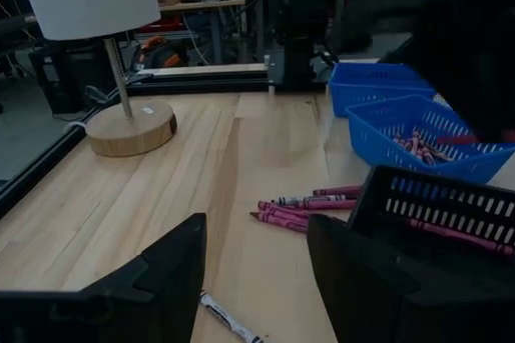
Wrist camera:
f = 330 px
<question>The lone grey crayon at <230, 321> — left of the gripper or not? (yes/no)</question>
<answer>Yes.</answer>
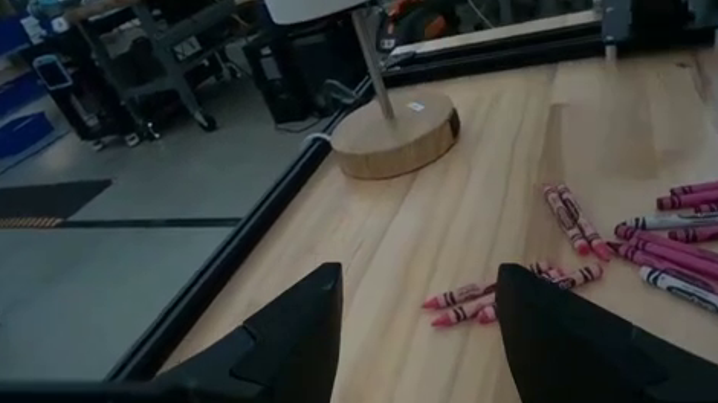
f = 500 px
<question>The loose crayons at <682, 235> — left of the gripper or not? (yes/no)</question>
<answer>No.</answer>
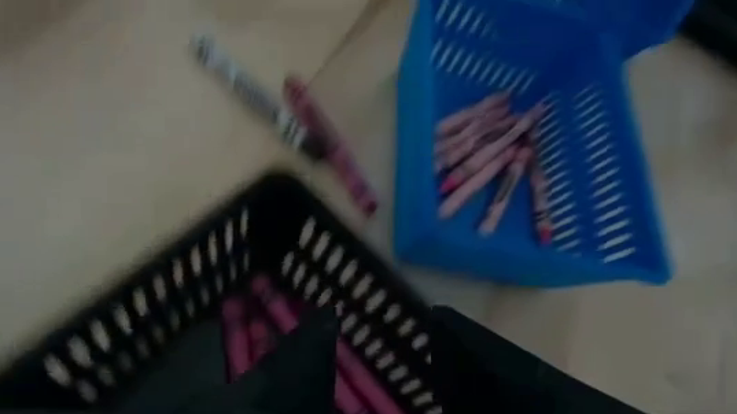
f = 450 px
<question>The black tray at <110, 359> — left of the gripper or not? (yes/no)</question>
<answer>Yes.</answer>
